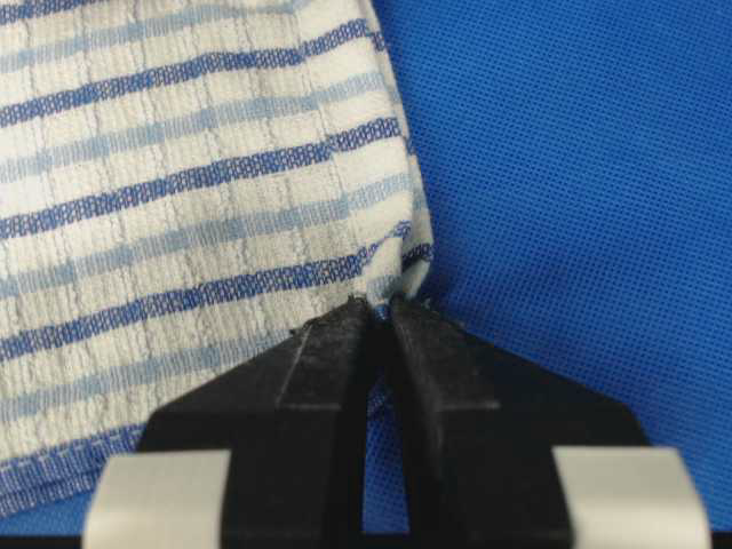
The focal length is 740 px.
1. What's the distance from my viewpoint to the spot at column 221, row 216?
~17 cm
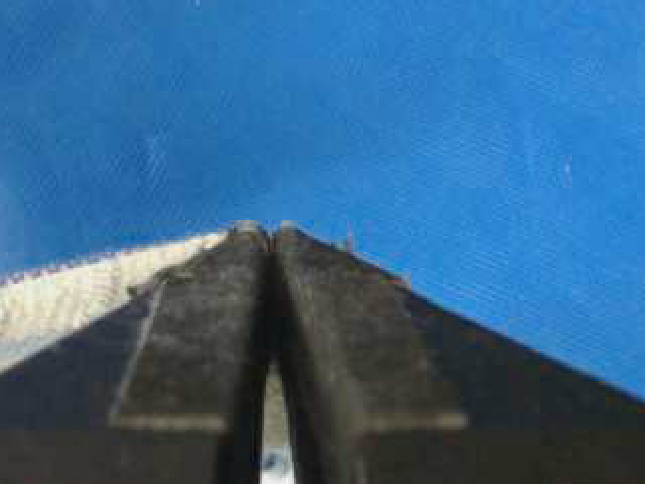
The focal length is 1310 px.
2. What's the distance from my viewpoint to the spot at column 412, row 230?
~28 cm
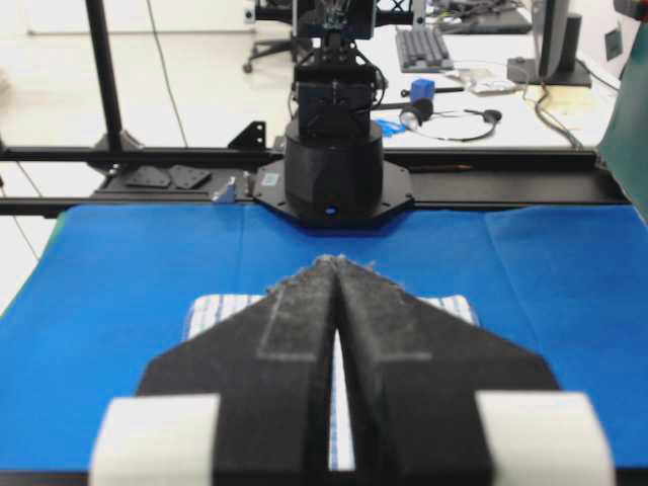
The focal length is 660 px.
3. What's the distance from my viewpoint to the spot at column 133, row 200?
~82 cm
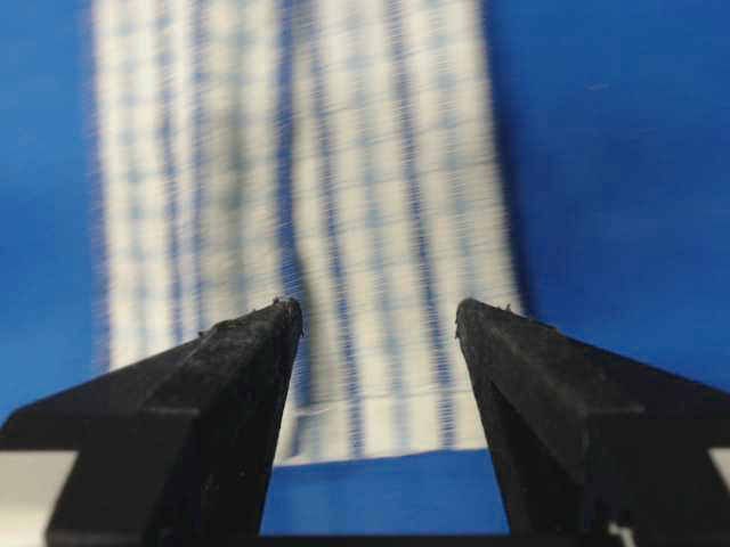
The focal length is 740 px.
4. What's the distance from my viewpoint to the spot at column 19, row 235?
~25 cm
